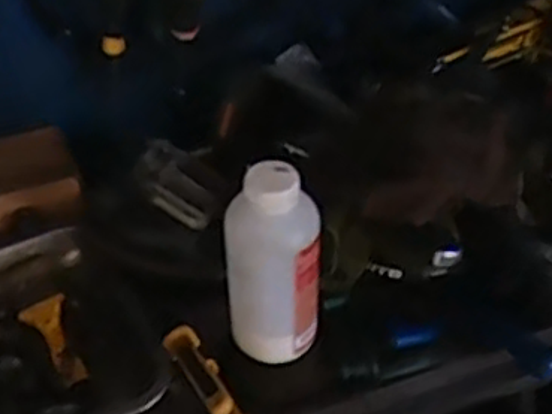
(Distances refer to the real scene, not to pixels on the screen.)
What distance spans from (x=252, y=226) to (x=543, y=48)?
589 mm

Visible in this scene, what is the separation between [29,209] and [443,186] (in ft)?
1.365

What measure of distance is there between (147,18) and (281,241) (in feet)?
1.168

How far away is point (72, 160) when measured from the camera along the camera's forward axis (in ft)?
2.955

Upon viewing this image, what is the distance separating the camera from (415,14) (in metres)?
1.005

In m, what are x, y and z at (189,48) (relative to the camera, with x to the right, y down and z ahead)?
(-0.090, -0.164, 0.911)

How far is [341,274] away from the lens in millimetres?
804

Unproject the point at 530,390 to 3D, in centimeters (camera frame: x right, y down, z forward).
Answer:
(25.8, 18.6, 87.2)

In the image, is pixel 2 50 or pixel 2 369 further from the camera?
pixel 2 50

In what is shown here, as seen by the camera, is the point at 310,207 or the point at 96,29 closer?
the point at 310,207

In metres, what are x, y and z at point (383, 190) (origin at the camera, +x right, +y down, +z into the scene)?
(0.095, -0.014, 0.767)

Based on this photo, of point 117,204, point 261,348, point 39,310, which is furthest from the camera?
point 117,204

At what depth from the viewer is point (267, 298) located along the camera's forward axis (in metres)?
0.669

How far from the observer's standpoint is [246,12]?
93.5cm

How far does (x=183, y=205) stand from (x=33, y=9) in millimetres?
236

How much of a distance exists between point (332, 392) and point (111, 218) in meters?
0.290

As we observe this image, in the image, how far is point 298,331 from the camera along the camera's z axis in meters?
0.707

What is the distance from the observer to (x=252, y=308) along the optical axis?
686mm

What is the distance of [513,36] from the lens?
3.543 ft

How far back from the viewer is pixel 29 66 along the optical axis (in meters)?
0.868

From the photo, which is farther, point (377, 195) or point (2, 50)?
point (2, 50)

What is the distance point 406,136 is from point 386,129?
2.1cm

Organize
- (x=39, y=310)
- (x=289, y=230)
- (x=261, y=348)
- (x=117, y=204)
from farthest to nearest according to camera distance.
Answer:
(x=117, y=204) > (x=39, y=310) > (x=261, y=348) > (x=289, y=230)
